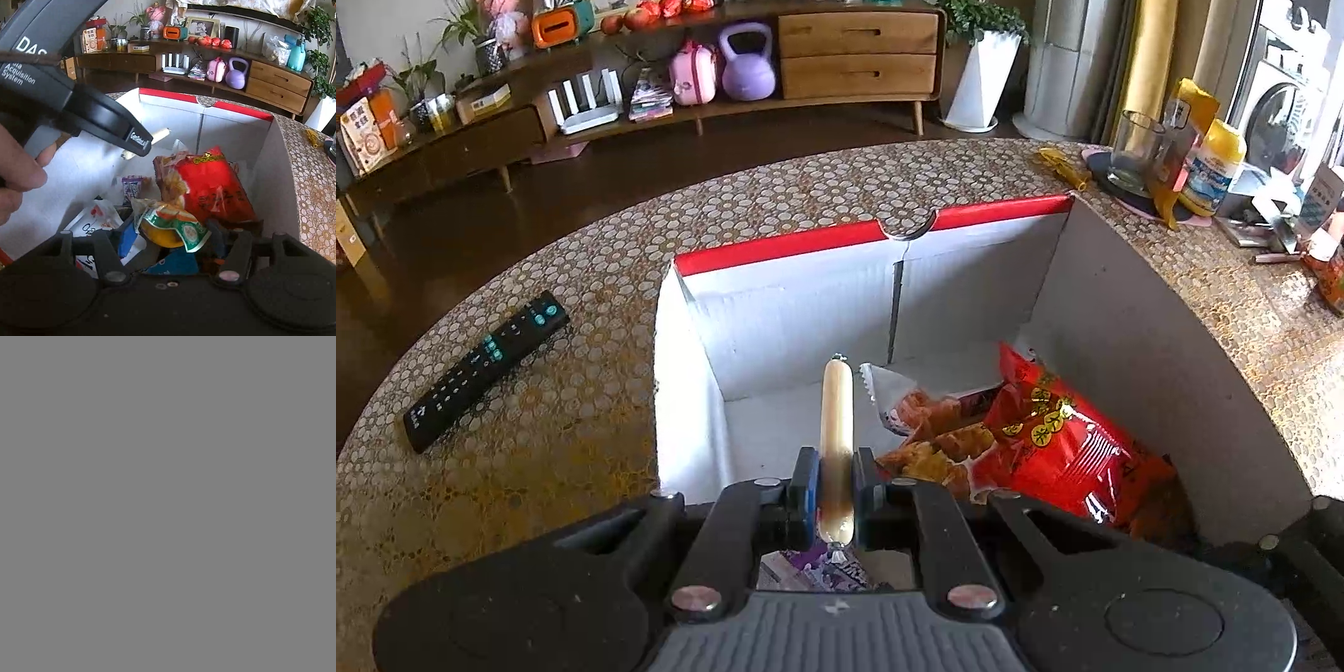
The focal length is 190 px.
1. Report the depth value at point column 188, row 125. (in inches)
11 inches
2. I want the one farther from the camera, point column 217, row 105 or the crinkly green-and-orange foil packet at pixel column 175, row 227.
Point column 217, row 105
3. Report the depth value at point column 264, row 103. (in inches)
56 inches
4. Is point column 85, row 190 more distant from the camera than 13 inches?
No
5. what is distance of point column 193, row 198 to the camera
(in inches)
7 inches
